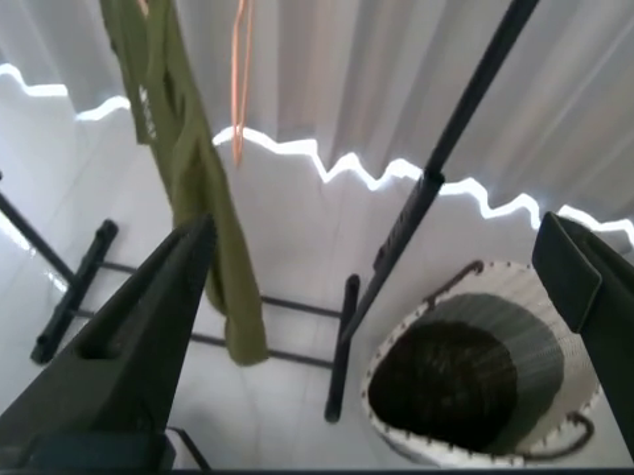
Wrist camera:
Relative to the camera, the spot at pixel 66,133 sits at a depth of 1.4 m.
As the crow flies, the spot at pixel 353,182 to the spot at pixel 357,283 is 0.4 m.
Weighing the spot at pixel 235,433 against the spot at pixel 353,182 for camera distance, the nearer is the spot at pixel 235,433.
